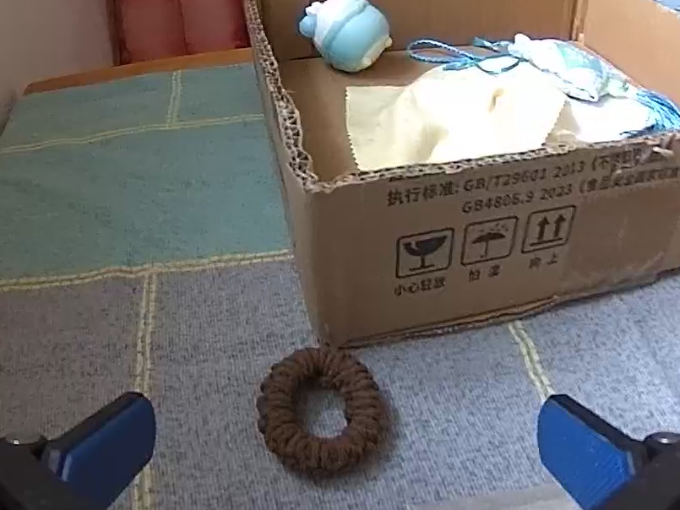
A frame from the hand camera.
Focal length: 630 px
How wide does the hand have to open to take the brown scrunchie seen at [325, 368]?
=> 1.6 in
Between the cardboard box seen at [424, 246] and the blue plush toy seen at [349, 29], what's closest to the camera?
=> The cardboard box
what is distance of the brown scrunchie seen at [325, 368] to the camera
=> 8.4 in
